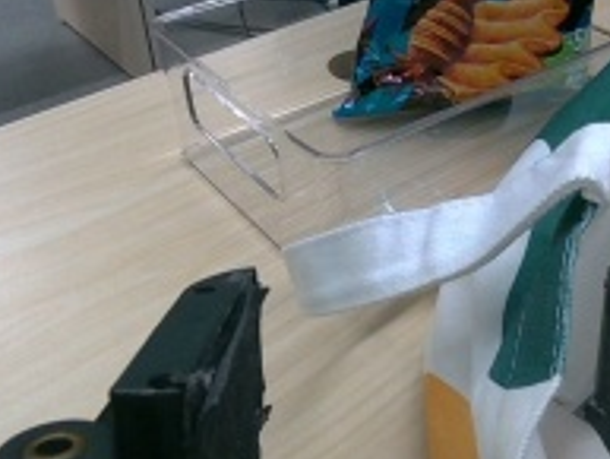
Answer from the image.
The spot at column 36, row 4 lies at roughly 85.5 in from the camera.
In camera coordinates, the spot at column 162, row 416 has a depth of 2.8 in.
From the lens, the spot at column 564, row 175 is about 5.5 in away.
The camera sees the spot at column 222, row 20 at a depth of 14.6 in.
The estimated distance from the spot at column 222, row 20 to the spot at column 33, row 270 is 6.2 in.
